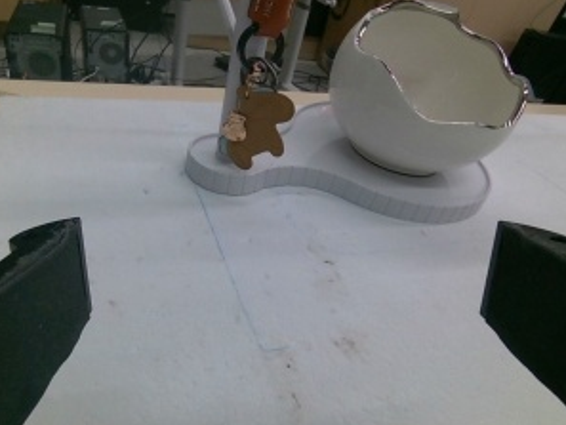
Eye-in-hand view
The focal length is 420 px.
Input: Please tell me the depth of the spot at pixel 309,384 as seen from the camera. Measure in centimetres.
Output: 18.2 centimetres.
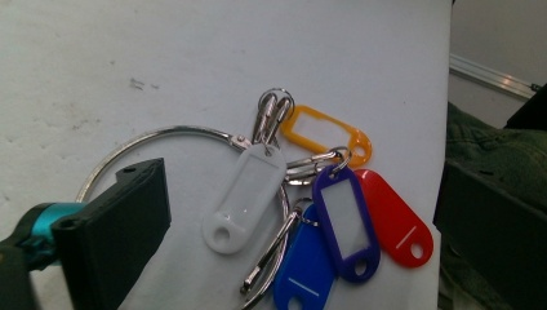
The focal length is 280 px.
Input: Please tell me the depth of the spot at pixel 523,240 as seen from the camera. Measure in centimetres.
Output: 6.4 centimetres.
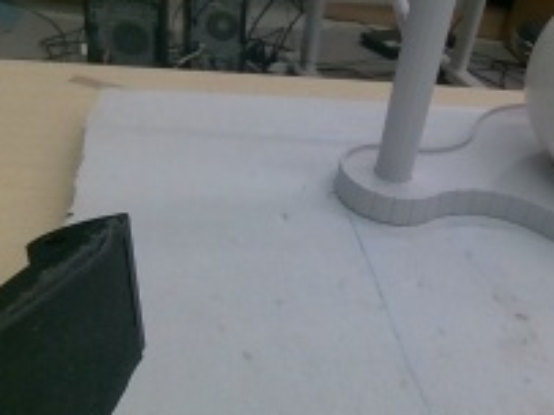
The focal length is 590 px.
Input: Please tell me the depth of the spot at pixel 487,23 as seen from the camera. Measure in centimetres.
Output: 255.5 centimetres.
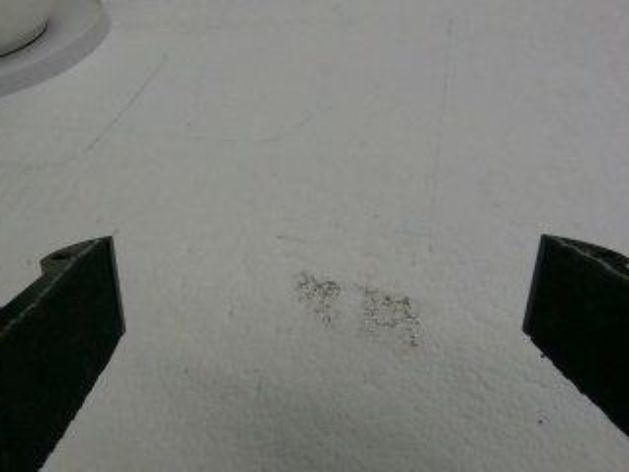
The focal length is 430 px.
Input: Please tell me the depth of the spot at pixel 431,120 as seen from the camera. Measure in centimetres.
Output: 24.0 centimetres.
